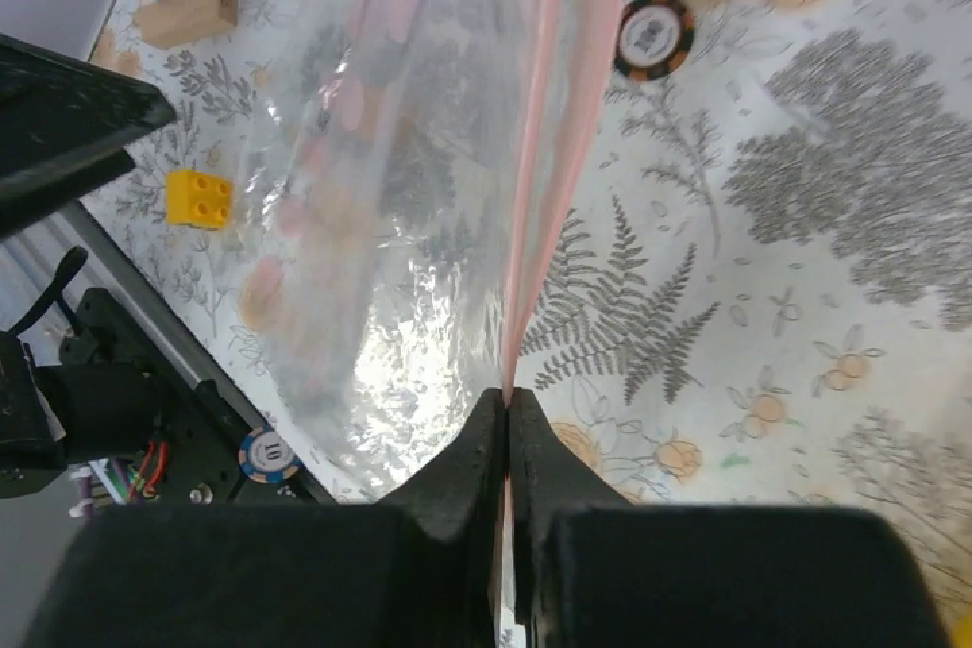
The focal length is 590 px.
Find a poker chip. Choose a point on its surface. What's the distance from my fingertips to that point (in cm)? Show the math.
Where the fingertips would meet: at (508, 402), depth ~ 14.9 cm
Poker chip: at (269, 462), depth ~ 36.0 cm
Ahead = object depth - fingertip depth = 36.0 - 14.9 = 21.1 cm
Right of the fingertips ~ -14.9 cm
Down from the fingertips ~ 6.3 cm
Total distance = sqrt(ahead**2 + right**2 + down**2) = sqrt(21.1**2 + (-14.9)**2 + 6.3**2) = 26.6 cm
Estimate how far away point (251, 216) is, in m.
0.37
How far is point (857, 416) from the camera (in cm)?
23.4
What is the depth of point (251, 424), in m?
0.37
